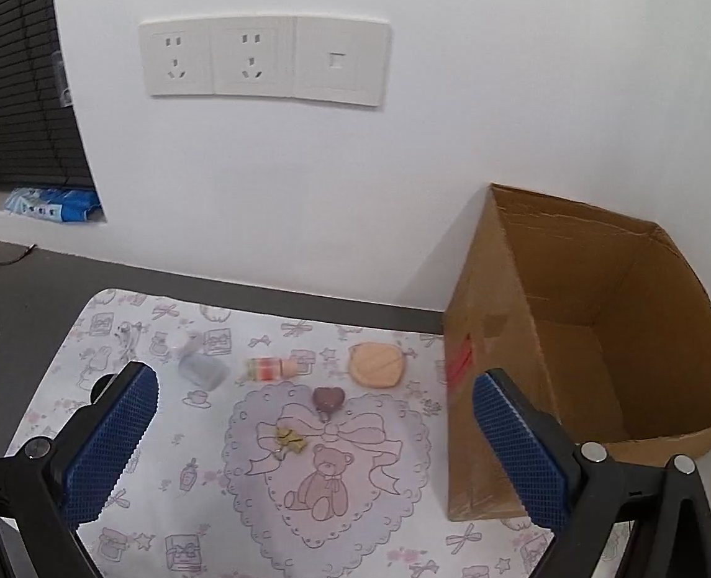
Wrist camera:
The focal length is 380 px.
Operator: Checking: how far is the spot at pixel column 83, row 193 from my camera right now? Answer in centimetres. Round it. Reply in plain English.
Robot: I'd say 48 centimeters.
Operator: Quick one: the spot at pixel column 201, row 80 nearer the lens than the open cardboard box located at column 590, row 338? (yes/no)
Robot: Yes.
Operator: What distance separates the spot at pixel column 610, row 303 from the camera? Answer in centimetres. Round it. Reply in plain English.
Robot: Looks like 49 centimeters.
Operator: What's the z-distance of the spot at pixel column 31, row 135 from the camera? Answer in centimetres. Round it. Reply in plain English.
Robot: Approximately 41 centimeters.
Operator: Please report the distance between the lens and the spot at pixel column 563, row 65. Answer in centimetres. Round it. Reply in plain English.
Robot: Estimated at 28 centimeters.
